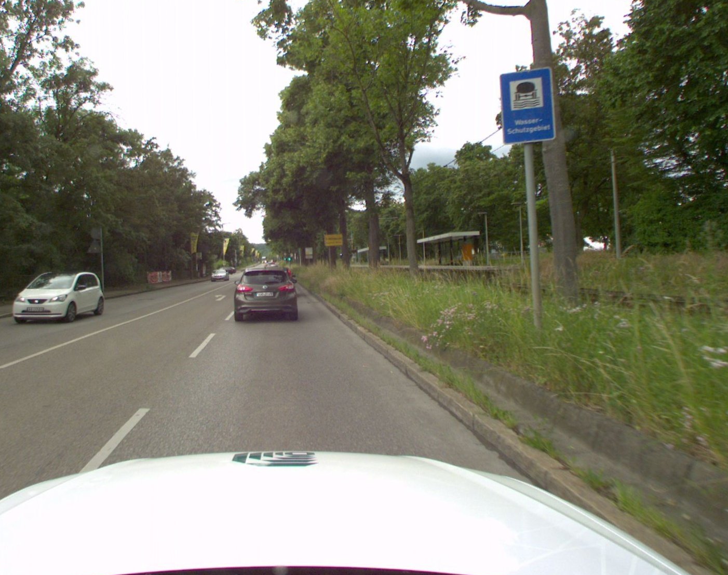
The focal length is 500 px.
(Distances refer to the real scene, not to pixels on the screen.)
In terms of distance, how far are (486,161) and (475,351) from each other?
1861 inches

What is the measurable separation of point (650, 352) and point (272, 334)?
312 inches

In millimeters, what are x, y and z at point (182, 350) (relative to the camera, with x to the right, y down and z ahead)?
(-3281, 1119, 8636)

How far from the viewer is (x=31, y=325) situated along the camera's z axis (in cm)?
1224

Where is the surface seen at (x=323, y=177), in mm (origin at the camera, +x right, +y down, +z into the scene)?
(-2326, -5877, 27017)

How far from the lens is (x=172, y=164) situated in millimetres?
51062

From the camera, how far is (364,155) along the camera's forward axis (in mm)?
19156

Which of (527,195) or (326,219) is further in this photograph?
(527,195)

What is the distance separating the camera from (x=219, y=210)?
73.3 meters

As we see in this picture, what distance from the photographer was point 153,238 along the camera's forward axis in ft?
121

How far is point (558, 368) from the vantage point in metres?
4.63

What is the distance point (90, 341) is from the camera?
31.1 ft

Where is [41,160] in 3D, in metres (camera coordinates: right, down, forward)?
(-15.18, -5.87, 21.02)

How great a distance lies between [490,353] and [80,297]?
12637 millimetres

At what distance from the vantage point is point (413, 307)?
29.4 feet

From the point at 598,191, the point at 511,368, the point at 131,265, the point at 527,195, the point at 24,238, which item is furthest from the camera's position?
the point at 527,195

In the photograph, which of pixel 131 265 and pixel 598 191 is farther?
pixel 131 265

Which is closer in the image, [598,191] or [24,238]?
[24,238]

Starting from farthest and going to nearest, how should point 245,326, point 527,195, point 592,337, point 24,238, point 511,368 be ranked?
1. point 527,195
2. point 24,238
3. point 245,326
4. point 511,368
5. point 592,337

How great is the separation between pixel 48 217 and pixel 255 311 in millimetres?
18584

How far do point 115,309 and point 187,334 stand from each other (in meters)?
9.10

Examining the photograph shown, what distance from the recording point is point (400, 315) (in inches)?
375

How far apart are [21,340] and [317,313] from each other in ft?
27.3
